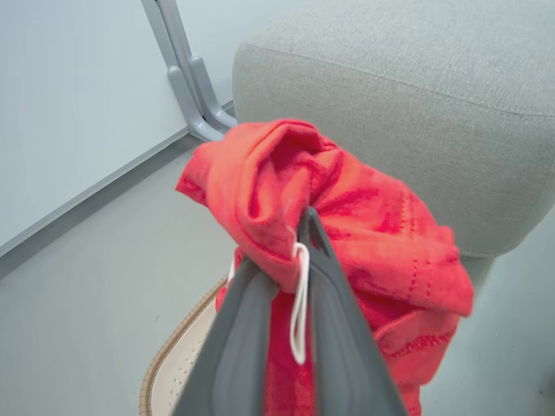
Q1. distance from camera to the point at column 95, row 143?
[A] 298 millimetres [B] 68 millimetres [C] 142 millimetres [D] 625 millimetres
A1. D

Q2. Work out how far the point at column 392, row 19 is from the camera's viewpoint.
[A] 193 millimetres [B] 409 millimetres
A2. B

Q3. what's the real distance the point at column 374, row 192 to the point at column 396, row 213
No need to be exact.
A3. 12 millimetres

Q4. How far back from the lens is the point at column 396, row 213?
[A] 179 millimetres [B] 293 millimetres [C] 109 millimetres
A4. C

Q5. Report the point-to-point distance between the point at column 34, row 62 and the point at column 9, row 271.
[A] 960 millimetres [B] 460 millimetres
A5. B

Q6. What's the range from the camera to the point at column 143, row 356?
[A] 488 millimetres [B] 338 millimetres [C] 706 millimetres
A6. A

